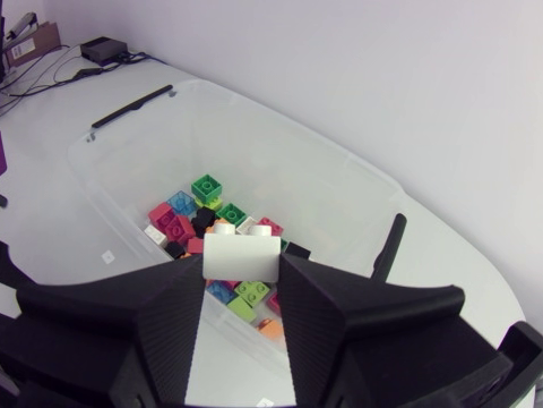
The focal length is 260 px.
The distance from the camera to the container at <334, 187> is 25.8 cm.
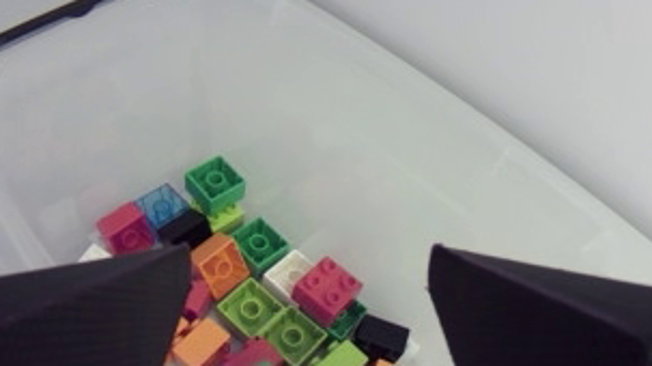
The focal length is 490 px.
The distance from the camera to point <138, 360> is 8.3 cm.
